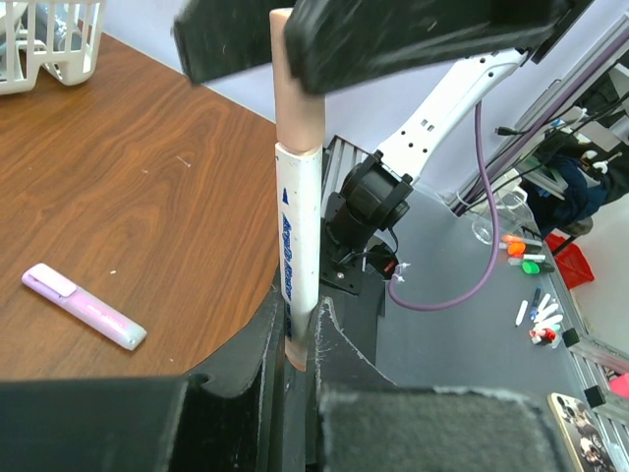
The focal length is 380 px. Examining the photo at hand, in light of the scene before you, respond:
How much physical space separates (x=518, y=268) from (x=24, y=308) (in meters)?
0.812

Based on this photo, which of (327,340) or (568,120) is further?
(568,120)

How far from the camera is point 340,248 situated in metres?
0.555

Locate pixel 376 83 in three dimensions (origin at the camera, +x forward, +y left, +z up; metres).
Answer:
(0.714, -0.105, 0.292)

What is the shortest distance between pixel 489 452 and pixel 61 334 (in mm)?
389

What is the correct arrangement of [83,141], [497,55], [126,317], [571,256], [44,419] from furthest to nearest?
[571,256] → [83,141] → [497,55] → [126,317] → [44,419]

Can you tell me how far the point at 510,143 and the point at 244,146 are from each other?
19.56 inches

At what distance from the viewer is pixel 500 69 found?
0.425 metres

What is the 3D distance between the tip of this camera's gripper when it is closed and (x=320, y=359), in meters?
0.063

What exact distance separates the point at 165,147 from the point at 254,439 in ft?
1.789

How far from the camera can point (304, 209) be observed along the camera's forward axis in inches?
4.19

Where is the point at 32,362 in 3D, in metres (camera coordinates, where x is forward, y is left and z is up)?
(0.307, 0.234, -0.100)

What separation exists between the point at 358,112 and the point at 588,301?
2.461 m

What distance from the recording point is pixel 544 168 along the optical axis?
128.7 centimetres

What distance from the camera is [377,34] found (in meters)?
0.074

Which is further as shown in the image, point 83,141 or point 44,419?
point 83,141

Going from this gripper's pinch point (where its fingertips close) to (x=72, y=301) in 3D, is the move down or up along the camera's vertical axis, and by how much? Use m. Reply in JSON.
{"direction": "down", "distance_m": 0.031}

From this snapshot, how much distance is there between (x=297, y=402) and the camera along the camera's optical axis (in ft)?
1.271

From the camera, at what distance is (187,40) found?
85 millimetres

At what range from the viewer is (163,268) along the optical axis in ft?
1.374

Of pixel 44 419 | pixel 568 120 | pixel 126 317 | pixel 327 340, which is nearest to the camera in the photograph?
pixel 44 419

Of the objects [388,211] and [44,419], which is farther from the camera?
[388,211]

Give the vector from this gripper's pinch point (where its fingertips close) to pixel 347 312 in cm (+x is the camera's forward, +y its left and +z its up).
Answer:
(34.6, -4.2, -7.0)

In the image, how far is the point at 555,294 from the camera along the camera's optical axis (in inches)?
30.87

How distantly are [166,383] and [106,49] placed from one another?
75.8 cm

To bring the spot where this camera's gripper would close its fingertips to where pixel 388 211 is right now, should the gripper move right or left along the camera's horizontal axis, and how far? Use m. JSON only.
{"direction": "right", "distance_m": 0.093}

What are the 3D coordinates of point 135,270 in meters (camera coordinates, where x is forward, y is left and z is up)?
(0.401, 0.195, -0.033)
